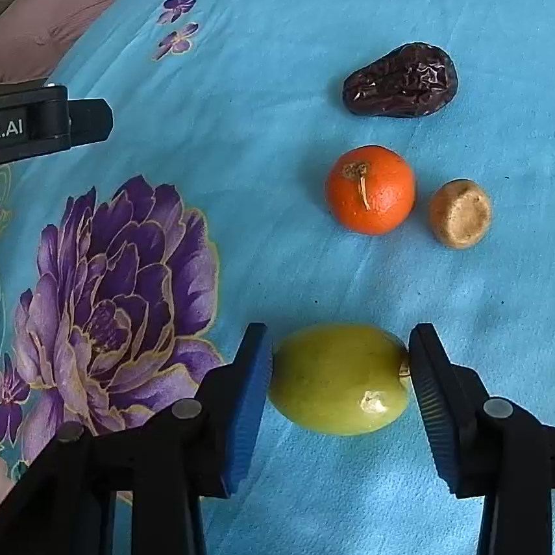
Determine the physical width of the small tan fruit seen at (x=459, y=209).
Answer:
Best guess: 25 mm.
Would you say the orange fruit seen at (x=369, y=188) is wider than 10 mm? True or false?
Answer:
True.
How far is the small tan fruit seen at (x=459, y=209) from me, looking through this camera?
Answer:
Roughly 142 mm.
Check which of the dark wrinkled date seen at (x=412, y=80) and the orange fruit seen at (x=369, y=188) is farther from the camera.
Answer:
Farther: the dark wrinkled date
